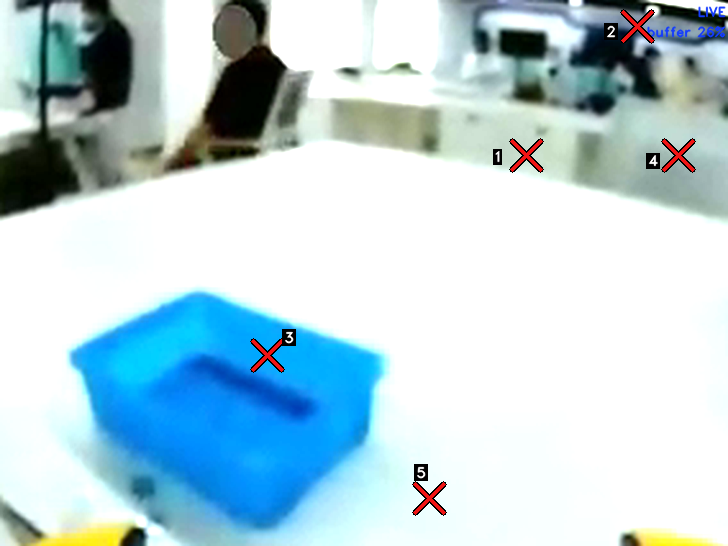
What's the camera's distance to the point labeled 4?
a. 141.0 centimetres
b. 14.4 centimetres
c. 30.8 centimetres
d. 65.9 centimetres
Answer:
a. 141.0 centimetres
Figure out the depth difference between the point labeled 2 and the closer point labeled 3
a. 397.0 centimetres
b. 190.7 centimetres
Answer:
a. 397.0 centimetres
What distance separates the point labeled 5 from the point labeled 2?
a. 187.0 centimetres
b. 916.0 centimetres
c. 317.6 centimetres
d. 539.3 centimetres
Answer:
d. 539.3 centimetres
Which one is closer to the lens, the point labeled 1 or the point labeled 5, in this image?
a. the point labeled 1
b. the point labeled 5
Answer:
b. the point labeled 5
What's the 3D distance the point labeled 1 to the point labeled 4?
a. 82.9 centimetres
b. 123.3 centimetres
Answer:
b. 123.3 centimetres
